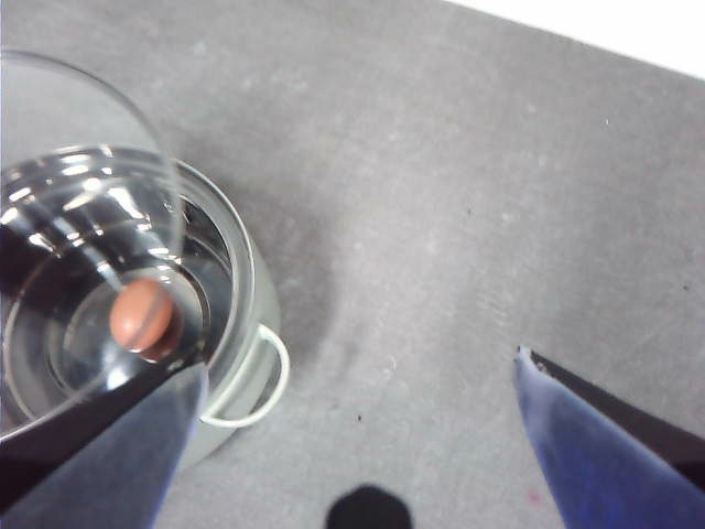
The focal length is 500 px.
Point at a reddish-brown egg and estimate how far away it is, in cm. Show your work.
Location: (144, 315)
Endpoints: (124, 347), (157, 282)
Span in pixels = √((157 - 124)² + (347 - 282)²) = 73 px
Real span ≈ 5.5 cm
Distance from the camera = focal length × real span / span in pixels = 500 × 5.5 / 73 = 37.7 cm
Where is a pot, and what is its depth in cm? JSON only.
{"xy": [259, 321], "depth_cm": 34.4}
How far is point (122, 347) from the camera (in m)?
0.41
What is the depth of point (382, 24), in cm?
62.0
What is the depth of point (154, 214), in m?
0.40
